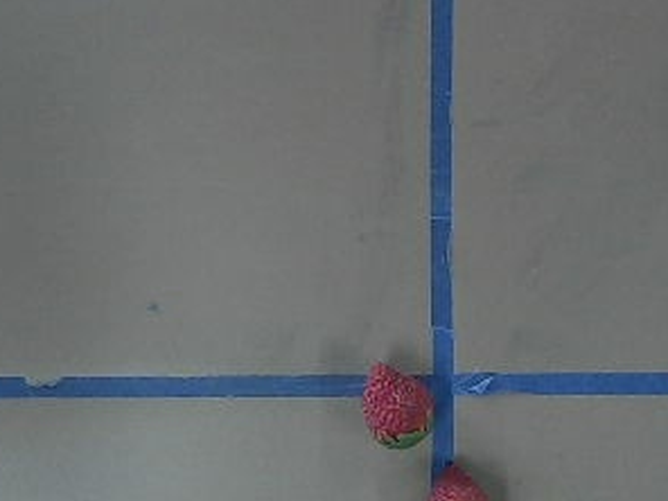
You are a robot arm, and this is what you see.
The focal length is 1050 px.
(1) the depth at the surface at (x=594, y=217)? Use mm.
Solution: That's 475 mm.
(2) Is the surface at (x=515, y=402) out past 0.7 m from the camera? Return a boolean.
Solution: false
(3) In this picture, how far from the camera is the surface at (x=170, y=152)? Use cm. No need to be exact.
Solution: The depth is 48 cm.
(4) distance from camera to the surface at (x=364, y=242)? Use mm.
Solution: 476 mm from the camera.
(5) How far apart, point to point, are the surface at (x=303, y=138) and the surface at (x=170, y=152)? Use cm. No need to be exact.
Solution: Around 6 cm, point to point.
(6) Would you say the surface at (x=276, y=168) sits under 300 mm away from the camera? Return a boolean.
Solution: false
